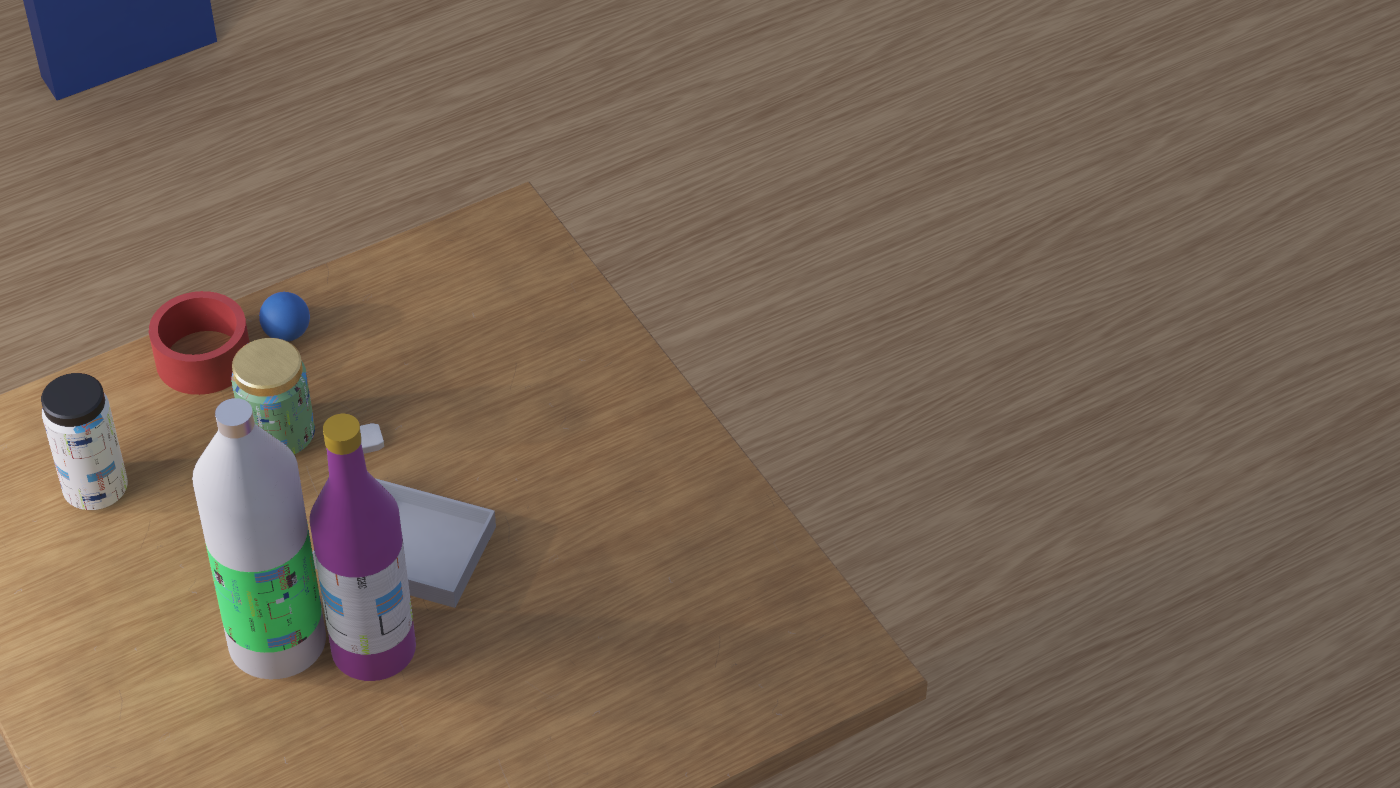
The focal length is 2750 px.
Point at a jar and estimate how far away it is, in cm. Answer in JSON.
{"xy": [83, 441], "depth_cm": 249.7}
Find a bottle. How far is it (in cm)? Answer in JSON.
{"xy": [259, 547], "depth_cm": 230.8}
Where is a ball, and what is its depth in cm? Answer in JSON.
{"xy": [284, 316], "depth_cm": 268.2}
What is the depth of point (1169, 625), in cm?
337.9
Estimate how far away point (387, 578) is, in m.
2.35
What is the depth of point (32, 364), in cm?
366.5
